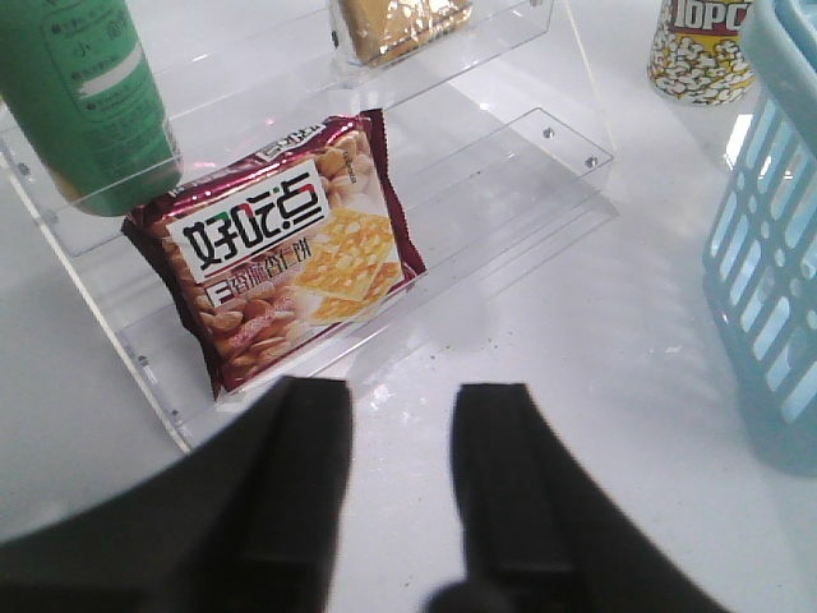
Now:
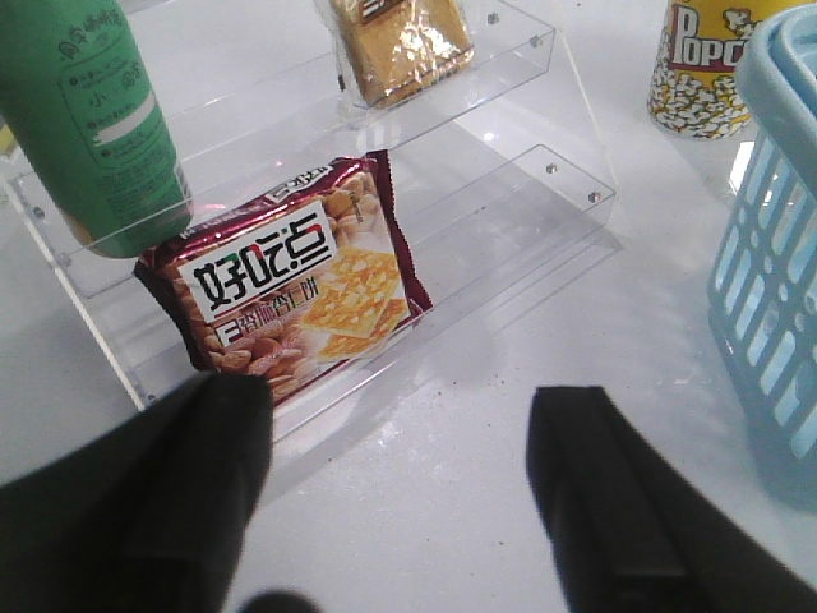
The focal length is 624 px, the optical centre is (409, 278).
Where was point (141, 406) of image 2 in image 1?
[132, 368]
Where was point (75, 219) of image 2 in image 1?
[61, 174]
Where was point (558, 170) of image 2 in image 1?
[555, 134]
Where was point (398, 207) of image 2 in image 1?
[392, 169]
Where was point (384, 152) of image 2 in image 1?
[379, 111]
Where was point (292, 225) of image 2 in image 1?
[284, 184]
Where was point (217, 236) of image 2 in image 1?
[207, 195]
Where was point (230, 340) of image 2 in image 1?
[221, 301]
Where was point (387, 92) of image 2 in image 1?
[382, 50]
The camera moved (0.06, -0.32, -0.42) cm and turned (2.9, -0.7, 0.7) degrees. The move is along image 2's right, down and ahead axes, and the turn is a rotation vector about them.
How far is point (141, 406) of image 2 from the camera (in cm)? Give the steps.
In image 1: (132, 368)
Lens distortion: small
Corrected for the turn = (132, 368) rotated by (-2.9, 0.7, -0.7) degrees = (140, 403)
Disparity in y = 403 − 406 = -3 px, too small to triangulate
Estimated depth ≈ 36.2 cm
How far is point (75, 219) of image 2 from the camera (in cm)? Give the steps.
In image 1: (61, 174)
Lens distortion: small
Corrected for the turn = (61, 174) rotated by (-2.9, 0.7, -0.7) degrees = (72, 211)
Disparity in y = 211 − 219 = -8 px, too small to triangulate
Estimated depth ≈ 31.7 cm
